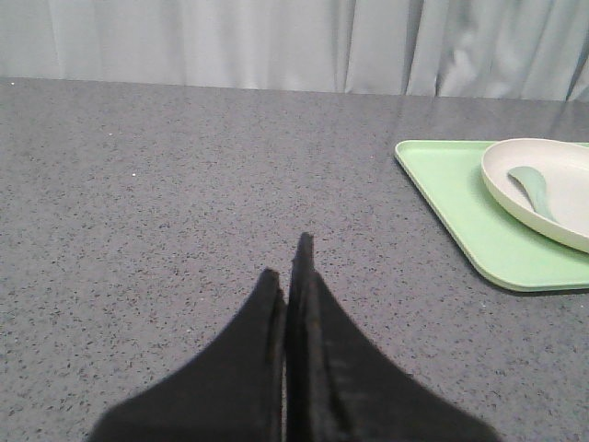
How far off is the spot at pixel <569, 295> from whoever took this picture?

It's roughly 37.9 cm from the lens.

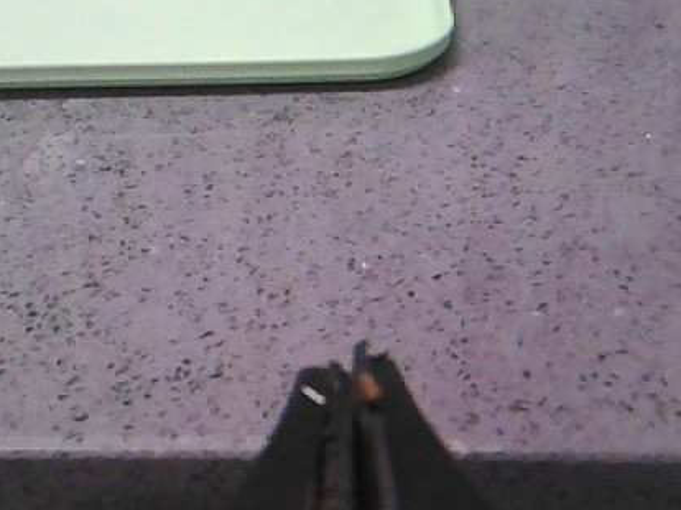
How far off is the spot at pixel <155, 331> from whoever took this picture?

It's roughly 20.3 cm from the lens.

